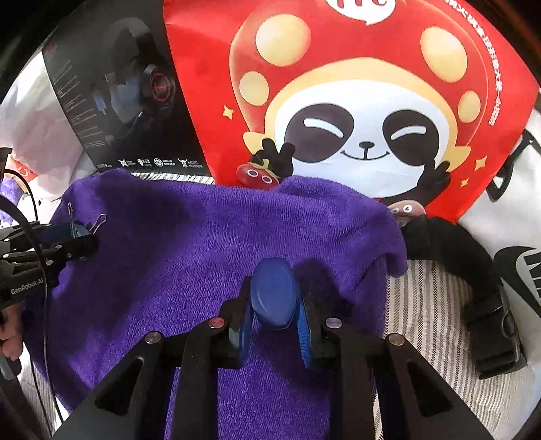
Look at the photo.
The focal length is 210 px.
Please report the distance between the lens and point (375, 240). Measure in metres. Roughly 0.104 metres from the viewpoint.
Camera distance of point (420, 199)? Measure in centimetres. 12.5 centimetres, roughly.
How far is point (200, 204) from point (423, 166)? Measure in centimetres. 15.0 centimetres
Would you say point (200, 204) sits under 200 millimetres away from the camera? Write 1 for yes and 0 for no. 1
